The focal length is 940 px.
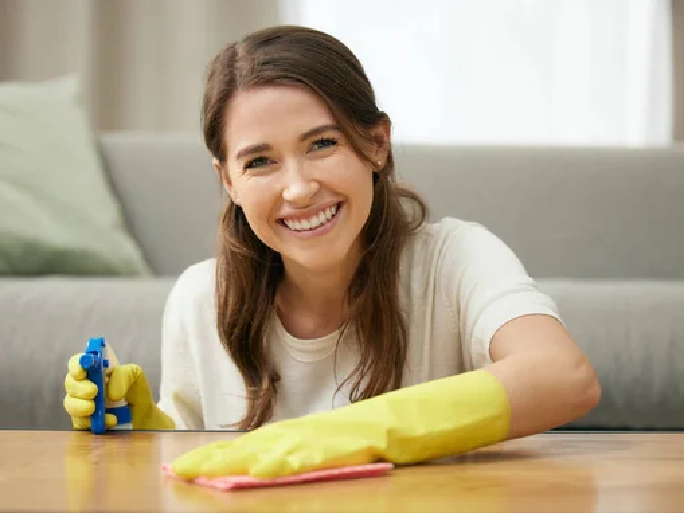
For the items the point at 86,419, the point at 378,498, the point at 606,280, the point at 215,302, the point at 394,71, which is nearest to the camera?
the point at 378,498

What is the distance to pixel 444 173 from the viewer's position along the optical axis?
2.28 meters

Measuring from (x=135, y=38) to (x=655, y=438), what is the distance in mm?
2619

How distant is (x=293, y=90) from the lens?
1.22m

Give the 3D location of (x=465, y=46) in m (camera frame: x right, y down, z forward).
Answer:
(0.42, -0.72, 3.20)

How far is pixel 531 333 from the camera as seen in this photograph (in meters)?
1.06

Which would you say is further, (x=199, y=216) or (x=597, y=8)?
(x=597, y=8)

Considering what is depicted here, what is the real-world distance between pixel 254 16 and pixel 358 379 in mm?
2113

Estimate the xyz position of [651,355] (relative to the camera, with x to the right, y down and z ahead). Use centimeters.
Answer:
(51, 16, 156)

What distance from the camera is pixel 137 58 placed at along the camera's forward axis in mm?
3178

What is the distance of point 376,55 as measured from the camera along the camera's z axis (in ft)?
10.4

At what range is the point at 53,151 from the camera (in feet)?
7.27

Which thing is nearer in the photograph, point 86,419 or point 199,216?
point 86,419

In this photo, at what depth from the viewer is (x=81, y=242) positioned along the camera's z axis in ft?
6.83

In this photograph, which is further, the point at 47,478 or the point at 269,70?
the point at 269,70

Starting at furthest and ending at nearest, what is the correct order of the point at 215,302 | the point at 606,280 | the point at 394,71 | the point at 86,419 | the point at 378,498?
the point at 394,71 → the point at 606,280 → the point at 215,302 → the point at 86,419 → the point at 378,498

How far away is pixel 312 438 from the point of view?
791 millimetres

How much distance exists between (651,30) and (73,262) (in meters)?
2.14

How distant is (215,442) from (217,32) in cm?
254

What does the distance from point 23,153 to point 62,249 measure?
0.92 feet

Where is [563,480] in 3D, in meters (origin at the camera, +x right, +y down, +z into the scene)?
(0.17, 0.17, 0.73)

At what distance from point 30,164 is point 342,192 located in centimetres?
119

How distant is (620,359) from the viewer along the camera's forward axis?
156 cm
